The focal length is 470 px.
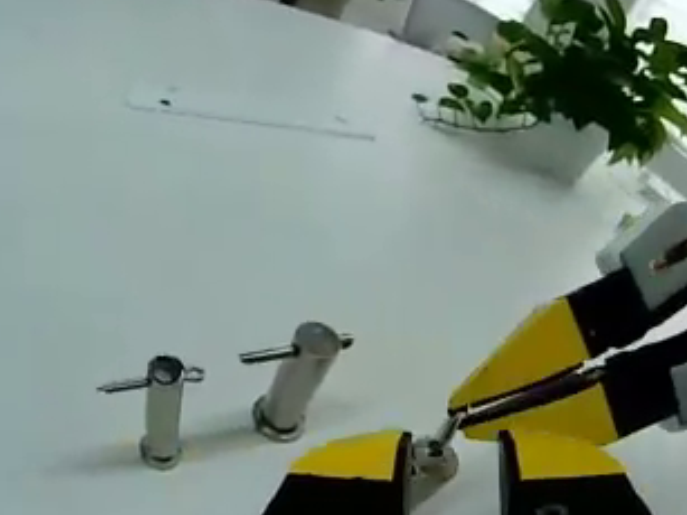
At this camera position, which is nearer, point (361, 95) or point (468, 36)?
point (361, 95)

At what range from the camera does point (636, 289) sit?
0.401ft

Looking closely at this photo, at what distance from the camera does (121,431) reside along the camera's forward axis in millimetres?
185

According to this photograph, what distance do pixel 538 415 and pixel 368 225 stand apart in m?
0.285

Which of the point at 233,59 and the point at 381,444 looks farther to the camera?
the point at 233,59

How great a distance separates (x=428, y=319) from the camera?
0.335 meters

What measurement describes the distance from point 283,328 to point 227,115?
0.860 feet

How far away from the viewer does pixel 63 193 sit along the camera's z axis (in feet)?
0.897

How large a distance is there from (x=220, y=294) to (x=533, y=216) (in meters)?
0.460

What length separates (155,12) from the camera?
604 millimetres

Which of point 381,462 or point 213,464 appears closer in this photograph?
point 381,462

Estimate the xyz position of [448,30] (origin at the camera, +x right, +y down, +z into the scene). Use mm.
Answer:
(373, -863, 1620)

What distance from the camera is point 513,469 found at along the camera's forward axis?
3.38 inches

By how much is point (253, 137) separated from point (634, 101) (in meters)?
0.614

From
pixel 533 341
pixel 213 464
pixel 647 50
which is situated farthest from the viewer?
pixel 647 50

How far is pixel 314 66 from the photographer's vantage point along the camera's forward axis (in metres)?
0.692

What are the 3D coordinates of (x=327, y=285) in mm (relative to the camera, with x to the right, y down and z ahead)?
(-11, 19, 319)

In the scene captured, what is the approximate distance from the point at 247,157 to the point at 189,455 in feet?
0.900

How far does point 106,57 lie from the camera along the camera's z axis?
43.5cm

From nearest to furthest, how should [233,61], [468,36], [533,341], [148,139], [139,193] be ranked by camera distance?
[533,341] → [139,193] → [148,139] → [233,61] → [468,36]

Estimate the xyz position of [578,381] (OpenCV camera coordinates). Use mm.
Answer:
(71, 40, 130)

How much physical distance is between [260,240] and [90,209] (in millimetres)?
121

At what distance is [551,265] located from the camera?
0.495 m
